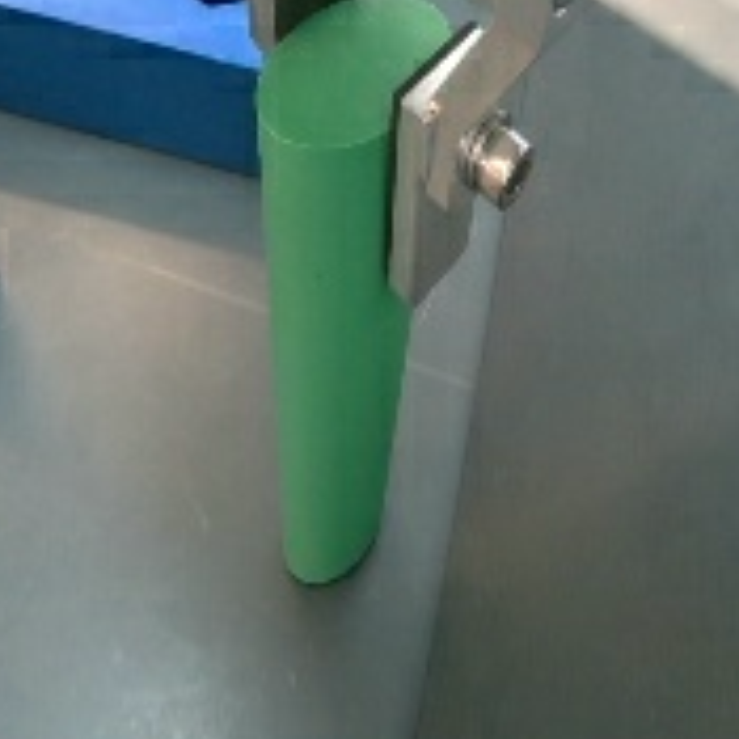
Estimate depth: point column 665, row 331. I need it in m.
0.220 meters.

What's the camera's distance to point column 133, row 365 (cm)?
26.6 centimeters.

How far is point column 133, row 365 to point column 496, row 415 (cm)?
14.6 centimeters.

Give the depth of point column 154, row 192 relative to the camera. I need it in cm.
30.4 centimeters.

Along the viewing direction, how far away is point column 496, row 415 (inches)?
10.1 inches.

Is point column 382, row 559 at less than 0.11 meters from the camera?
Nope.

